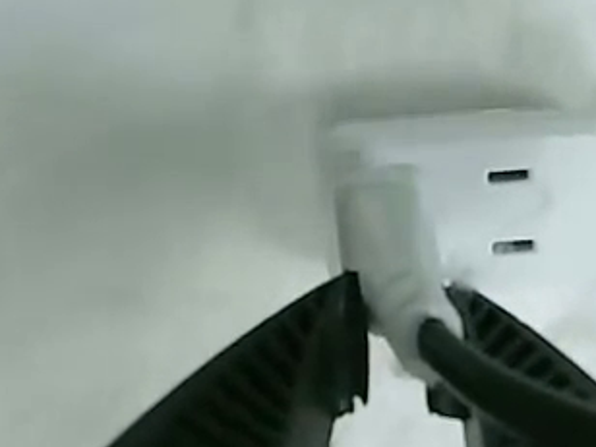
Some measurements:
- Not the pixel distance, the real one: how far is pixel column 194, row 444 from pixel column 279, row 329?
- Around 0.025 m.
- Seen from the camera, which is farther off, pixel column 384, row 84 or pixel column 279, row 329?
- It's pixel column 384, row 84.
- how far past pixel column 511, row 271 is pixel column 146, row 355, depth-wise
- Just about 0.025 m.
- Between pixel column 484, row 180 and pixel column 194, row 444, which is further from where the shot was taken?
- Pixel column 484, row 180 is farther.
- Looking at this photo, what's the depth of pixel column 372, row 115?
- About 0.154 m.
